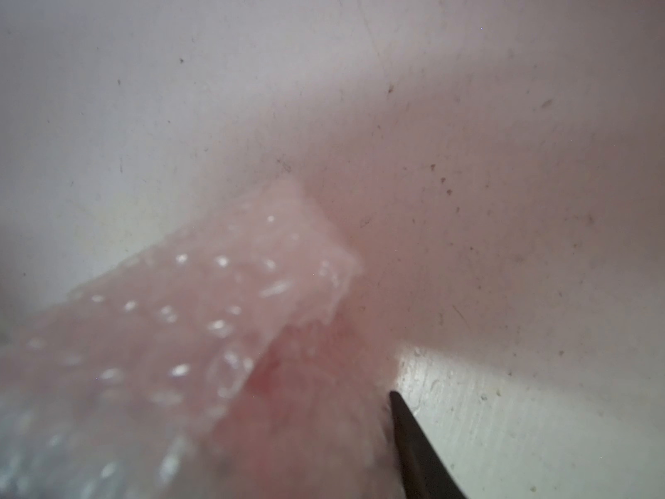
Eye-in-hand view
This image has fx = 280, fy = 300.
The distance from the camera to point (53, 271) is 16.3 cm.
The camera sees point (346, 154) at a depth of 11.9 cm.
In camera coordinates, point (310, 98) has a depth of 11.9 cm.
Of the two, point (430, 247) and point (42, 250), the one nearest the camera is point (430, 247).
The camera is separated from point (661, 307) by 10.2 cm.
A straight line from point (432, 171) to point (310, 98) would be 5.9 cm long.
